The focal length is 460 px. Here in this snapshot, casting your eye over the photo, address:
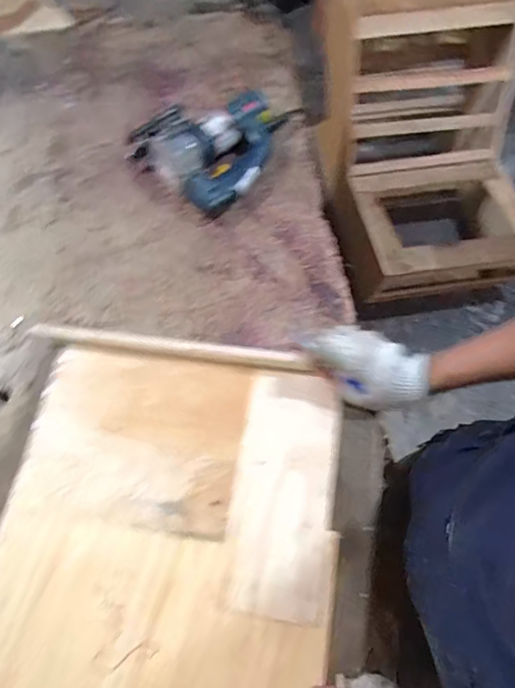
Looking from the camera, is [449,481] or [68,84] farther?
[68,84]

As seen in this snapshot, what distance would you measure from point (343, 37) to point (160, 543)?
1.566 m

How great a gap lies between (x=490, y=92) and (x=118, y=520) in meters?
1.473

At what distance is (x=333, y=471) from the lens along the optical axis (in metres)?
0.540

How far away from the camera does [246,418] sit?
1.909 feet

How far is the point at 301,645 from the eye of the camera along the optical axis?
0.478 metres

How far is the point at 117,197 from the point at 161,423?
48.0 cm

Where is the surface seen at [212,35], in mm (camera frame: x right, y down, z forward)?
(-89, -605, 908)

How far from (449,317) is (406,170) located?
475 millimetres

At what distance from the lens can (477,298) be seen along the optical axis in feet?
4.860

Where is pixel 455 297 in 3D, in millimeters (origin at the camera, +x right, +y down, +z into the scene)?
(633, -150, 1477)

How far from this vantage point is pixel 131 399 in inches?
23.73

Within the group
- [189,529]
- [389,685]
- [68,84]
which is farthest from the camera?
[68,84]

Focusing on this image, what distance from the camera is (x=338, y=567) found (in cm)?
50.6

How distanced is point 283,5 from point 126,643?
2.468m

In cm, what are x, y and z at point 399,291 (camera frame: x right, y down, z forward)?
(43.8, -16.3, 142.8)

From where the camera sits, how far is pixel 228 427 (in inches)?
22.81

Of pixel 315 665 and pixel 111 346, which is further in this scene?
pixel 111 346

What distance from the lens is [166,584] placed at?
1.683ft

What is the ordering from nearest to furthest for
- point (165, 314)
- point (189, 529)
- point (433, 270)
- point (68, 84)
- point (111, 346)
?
point (189, 529)
point (111, 346)
point (165, 314)
point (68, 84)
point (433, 270)

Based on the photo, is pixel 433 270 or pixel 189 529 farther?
pixel 433 270

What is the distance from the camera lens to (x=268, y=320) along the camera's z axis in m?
0.706

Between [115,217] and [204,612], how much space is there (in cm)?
61.2
